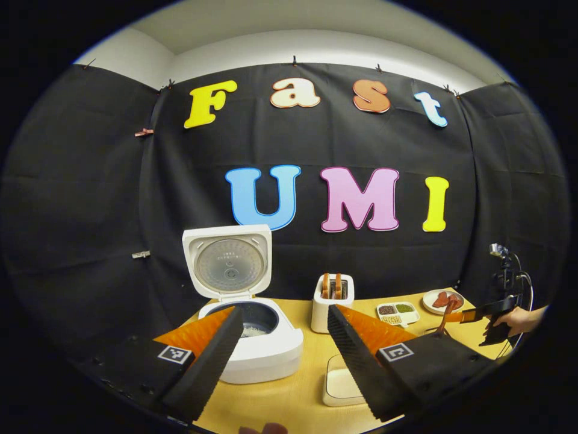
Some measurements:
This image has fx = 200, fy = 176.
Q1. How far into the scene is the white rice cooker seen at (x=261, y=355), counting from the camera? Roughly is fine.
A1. 10 in

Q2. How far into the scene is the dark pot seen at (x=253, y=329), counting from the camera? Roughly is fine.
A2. 20 in

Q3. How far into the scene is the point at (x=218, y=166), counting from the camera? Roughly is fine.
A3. 31 in

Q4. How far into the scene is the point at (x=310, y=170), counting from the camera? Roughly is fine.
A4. 30 in

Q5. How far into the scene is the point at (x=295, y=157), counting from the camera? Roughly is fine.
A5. 30 in

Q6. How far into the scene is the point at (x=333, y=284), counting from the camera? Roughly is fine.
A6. 24 in

